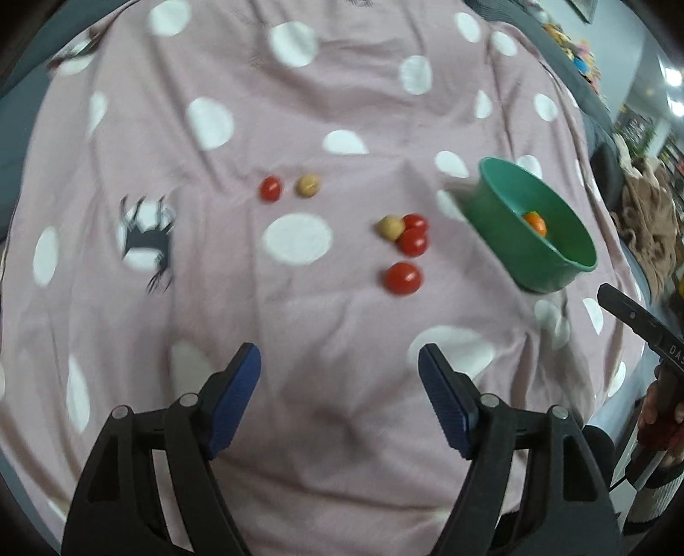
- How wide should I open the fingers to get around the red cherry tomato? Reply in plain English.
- Just about 3.5 centimeters.
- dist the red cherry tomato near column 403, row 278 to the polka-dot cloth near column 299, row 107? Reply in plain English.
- Somewhere around 27.5 centimeters.
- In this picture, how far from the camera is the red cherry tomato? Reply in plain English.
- Around 21.8 centimeters.
